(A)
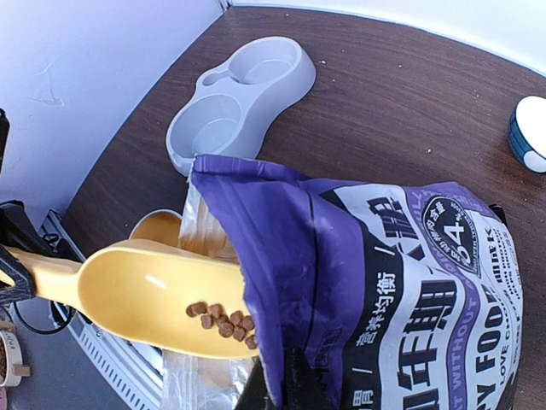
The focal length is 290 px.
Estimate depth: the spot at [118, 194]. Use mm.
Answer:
Approx. 488 millimeters.
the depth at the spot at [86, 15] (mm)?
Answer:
Approx. 422 millimeters.
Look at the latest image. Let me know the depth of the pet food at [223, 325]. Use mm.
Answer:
Approx. 149 millimeters.
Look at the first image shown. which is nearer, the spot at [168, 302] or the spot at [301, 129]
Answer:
The spot at [168, 302].
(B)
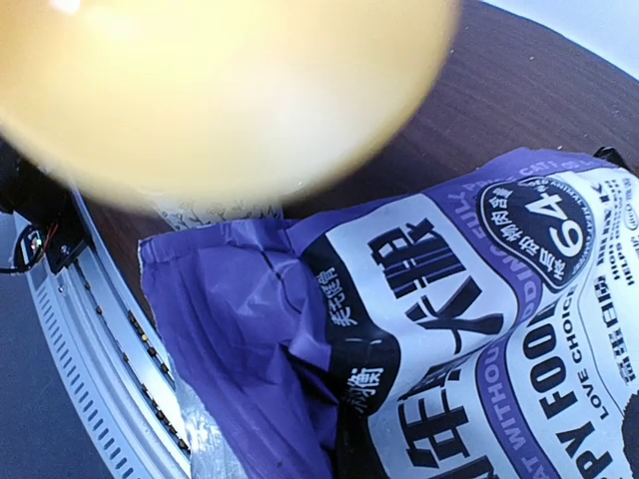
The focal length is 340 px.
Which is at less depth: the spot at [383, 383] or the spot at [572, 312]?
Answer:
The spot at [383, 383].
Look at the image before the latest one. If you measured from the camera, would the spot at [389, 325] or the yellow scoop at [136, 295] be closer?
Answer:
The spot at [389, 325].
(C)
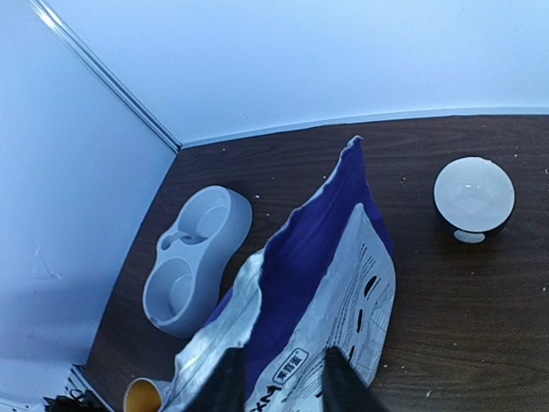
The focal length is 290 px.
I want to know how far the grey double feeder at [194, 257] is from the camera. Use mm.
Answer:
Approx. 487 millimeters.
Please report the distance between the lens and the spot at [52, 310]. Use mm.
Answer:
Approx. 529 millimeters.
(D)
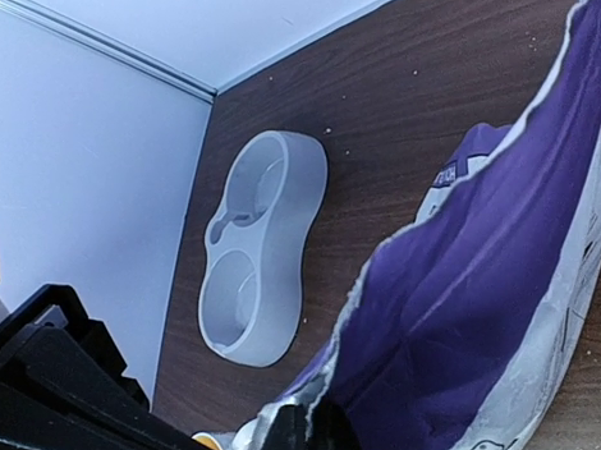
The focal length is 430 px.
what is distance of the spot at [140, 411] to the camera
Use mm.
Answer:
Approx. 105 millimeters.
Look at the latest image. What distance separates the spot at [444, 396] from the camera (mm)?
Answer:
Approx. 96 millimeters.
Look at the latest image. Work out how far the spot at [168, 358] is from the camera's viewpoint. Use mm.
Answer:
Approx. 705 millimeters.
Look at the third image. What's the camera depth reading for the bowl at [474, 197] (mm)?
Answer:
Approx. 342 millimeters.
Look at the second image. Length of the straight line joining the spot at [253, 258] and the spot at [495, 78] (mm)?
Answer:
Approx. 406 millimeters.
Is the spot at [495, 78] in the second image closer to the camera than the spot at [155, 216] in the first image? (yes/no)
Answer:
No.
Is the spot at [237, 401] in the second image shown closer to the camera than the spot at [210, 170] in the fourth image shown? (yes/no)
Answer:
Yes.
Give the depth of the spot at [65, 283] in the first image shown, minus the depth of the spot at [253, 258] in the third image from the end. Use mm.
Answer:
21 millimeters.
